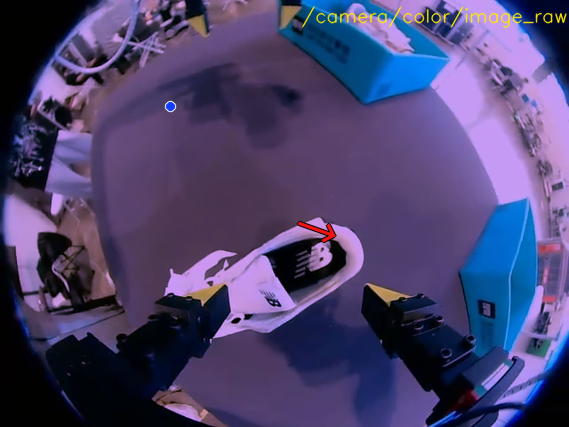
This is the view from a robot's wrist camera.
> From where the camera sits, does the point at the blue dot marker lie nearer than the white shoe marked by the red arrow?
No.
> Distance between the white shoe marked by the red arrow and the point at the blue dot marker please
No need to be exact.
Approximately 0.42 m.
